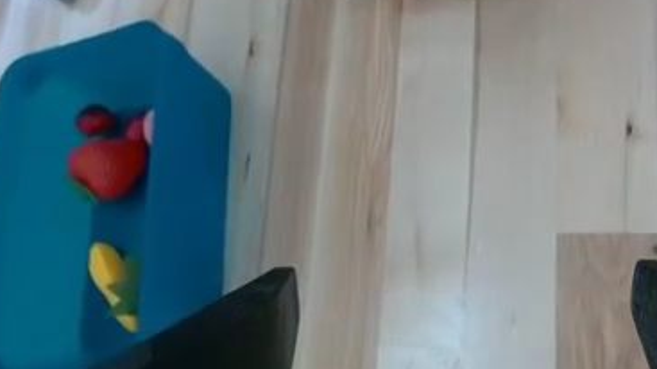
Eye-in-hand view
> For this photo, is the point at x=534, y=120 or the point at x=127, y=240 closer to the camera?
the point at x=534, y=120
> How much is the distance from the point at x=242, y=76 to the point at x=534, y=120? Give it in inches. Round it. Say it as you would aloud.
seven inches
> Depth to the point at x=2, y=271, please. Give it in inches. Round it. Say it as you would aloud.
fourteen inches
> From this vantage point, how far off is the point at x=360, y=172? Give it in inches. Round it. Say it as you would aloud.
thirteen inches
> Compute the depth of the point at x=235, y=147 in camera coordinates. Give it in inches. Round it. Say it as you would aloud.
fourteen inches
> How much distance separates the camera from the point at x=398, y=0? Give it in inches. Round it. Say it as you would aloud.
thirteen inches
